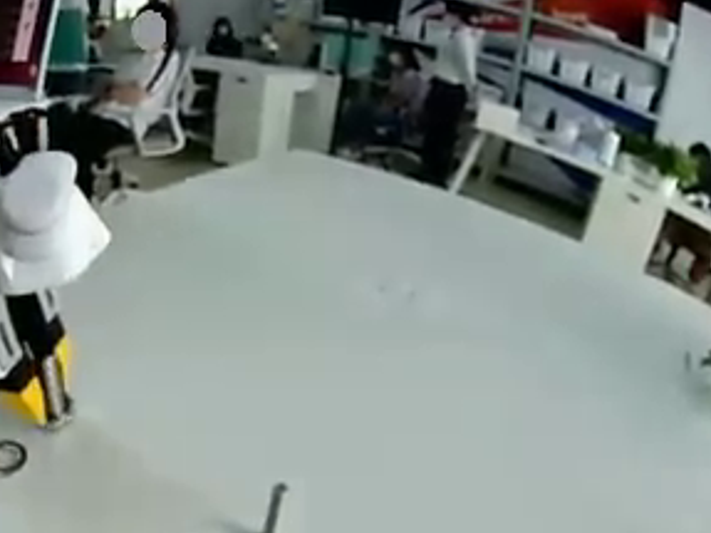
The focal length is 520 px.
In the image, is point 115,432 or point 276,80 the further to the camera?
point 276,80

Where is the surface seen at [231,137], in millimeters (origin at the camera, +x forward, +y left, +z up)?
(4211, 974, 1090)

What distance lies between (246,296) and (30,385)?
11.86 inches

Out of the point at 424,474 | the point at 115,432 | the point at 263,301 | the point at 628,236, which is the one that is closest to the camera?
the point at 115,432

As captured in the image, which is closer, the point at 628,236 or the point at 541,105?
the point at 628,236

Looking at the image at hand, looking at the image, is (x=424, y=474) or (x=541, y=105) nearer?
(x=424, y=474)

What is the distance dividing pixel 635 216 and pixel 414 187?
2.462m

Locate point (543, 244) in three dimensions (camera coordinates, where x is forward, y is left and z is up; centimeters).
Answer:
(102.7, -38.5, 5.7)

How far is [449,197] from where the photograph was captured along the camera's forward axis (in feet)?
3.791

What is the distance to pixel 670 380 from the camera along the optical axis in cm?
64.1

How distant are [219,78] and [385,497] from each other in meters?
4.396

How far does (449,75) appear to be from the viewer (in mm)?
4677

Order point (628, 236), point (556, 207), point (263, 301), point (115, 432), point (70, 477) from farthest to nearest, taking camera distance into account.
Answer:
point (556, 207), point (628, 236), point (263, 301), point (115, 432), point (70, 477)

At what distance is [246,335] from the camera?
19.72 inches

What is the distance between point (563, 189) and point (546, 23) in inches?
81.19

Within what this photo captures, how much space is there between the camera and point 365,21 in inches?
174.89

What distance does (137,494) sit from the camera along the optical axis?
0.300m

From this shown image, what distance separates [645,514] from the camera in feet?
1.293

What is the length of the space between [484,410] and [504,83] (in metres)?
5.948

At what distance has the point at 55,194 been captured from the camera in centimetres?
22.1

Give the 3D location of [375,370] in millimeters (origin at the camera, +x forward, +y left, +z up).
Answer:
(497, -20, -98)

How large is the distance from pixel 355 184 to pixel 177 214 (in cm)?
43.2

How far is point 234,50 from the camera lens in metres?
5.167
